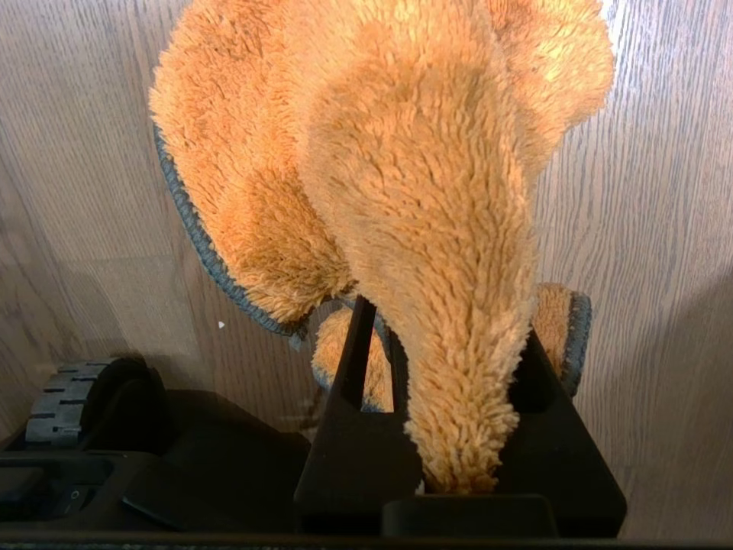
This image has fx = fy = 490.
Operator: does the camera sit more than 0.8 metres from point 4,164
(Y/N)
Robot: N
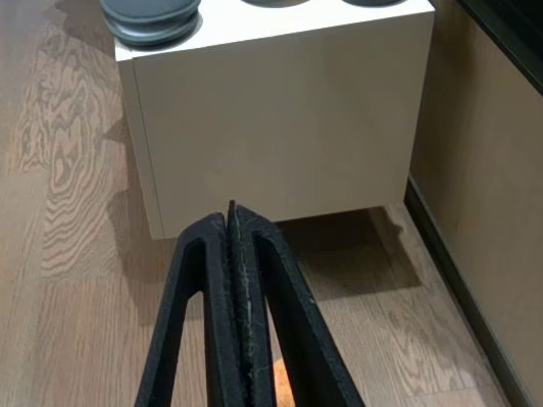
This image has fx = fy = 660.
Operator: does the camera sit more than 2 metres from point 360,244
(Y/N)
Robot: N
